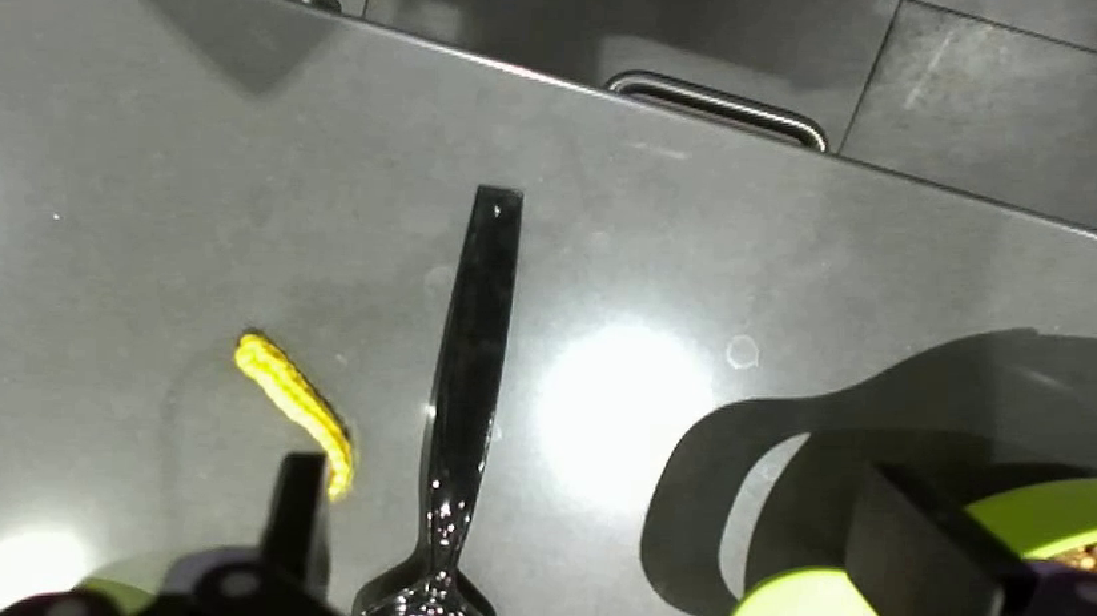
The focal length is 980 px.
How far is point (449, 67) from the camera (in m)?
0.332
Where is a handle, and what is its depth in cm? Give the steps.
Position in the image: (477, 321)
Edges: (431, 574), (501, 189)
Span in the image = sqrt((501 - 431)**2 + (574 - 189)**2) = 391 px
Physical span ~ 15.0 cm
Depth = focal length * physical span / span in the image = 980 * 15.0 / 391 = 37.6 cm
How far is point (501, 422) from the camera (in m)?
0.367
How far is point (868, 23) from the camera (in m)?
1.141
